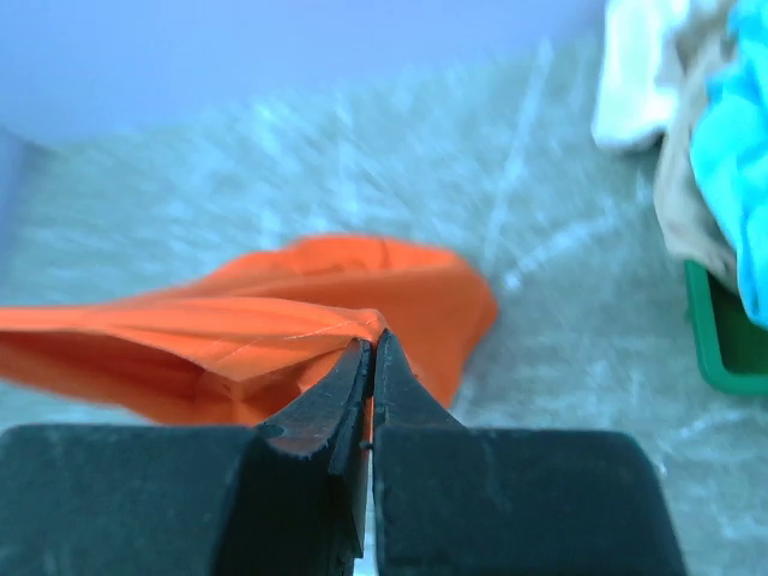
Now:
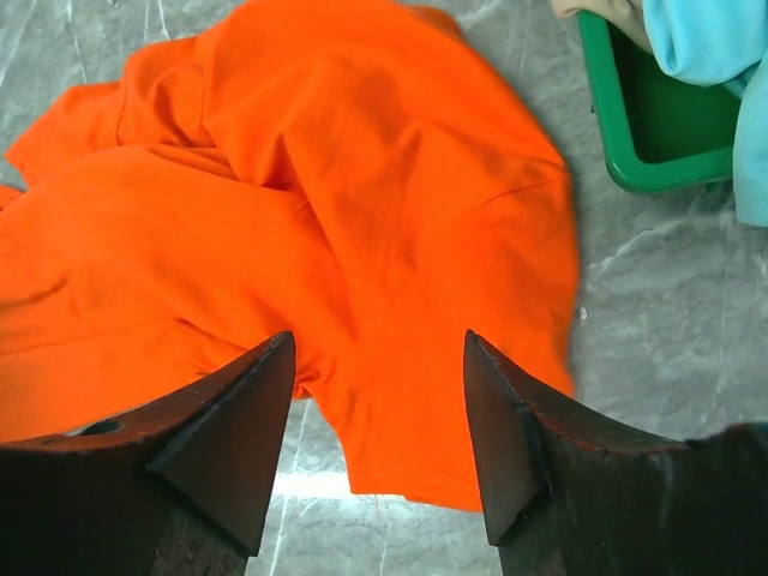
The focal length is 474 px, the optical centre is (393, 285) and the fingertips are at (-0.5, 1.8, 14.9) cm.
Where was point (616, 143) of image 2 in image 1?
[708, 352]
